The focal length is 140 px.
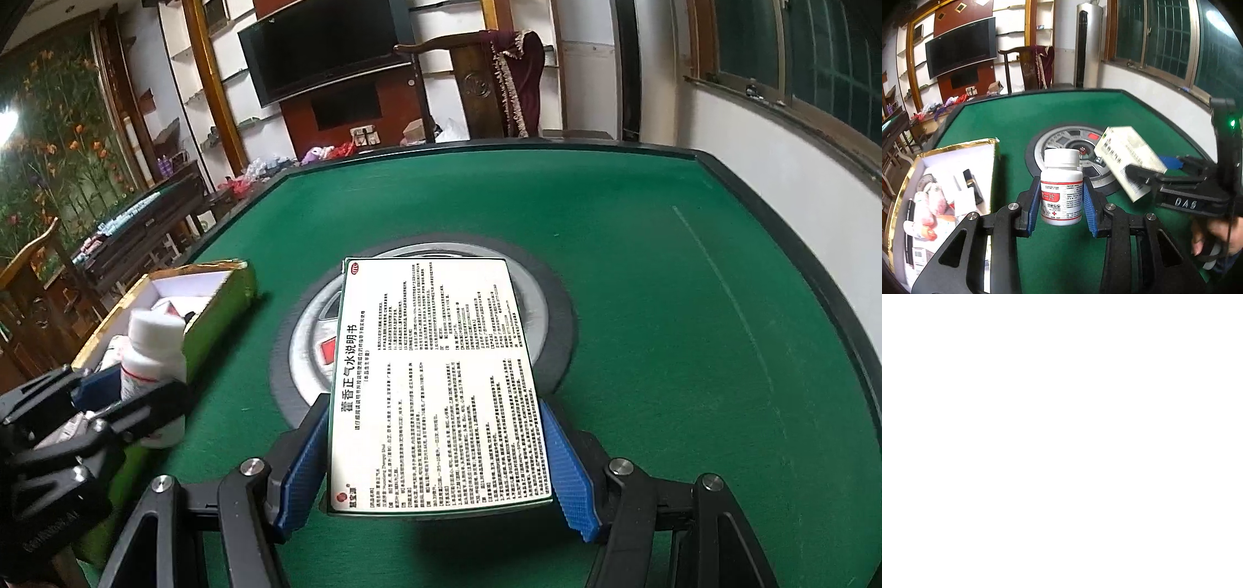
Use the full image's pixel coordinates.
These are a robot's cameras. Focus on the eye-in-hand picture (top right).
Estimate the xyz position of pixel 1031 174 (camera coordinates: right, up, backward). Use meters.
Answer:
(-0.050, -0.044, -0.237)

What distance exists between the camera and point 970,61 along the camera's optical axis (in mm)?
1403

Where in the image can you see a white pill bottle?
(1061, 189)

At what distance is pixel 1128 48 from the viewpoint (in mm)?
1317

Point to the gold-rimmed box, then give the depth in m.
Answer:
(949, 148), 0.226 m

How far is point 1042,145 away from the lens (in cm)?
29.6

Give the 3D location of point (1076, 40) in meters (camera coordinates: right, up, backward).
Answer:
(0.214, 1.499, -1.508)

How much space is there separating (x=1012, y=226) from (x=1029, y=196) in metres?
0.03

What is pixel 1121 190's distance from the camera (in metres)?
0.21

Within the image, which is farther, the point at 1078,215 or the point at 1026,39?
the point at 1026,39

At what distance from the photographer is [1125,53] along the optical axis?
1.39 metres

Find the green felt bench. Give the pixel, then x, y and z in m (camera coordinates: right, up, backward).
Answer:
(1009, 126), at (-0.140, 0.059, -0.358)

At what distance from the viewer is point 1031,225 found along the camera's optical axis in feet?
0.22

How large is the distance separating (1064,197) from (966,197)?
0.479 ft

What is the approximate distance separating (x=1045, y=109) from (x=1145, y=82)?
4.366 feet

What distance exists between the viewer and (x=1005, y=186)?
0.21 m

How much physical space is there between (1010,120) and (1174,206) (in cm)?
41.2

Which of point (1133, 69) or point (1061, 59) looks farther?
point (1061, 59)

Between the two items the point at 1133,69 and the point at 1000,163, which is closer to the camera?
the point at 1000,163

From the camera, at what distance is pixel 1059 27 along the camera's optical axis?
1.50 m
